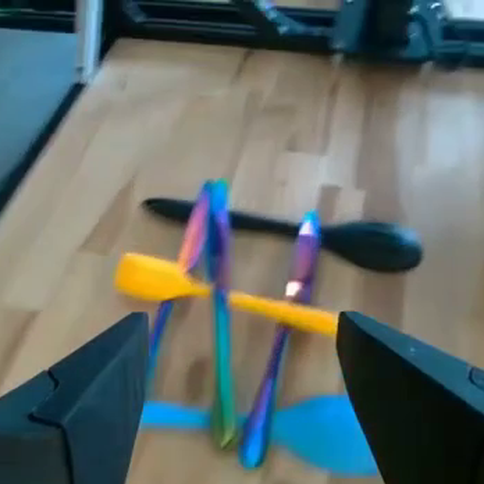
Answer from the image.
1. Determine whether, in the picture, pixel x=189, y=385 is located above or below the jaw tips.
Below
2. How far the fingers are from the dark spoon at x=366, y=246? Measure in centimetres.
Around 32.1 cm
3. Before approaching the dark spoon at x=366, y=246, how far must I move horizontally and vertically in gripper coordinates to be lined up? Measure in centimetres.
Right: 13.1 cm / down: 8.2 cm
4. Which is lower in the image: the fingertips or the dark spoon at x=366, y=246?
The fingertips
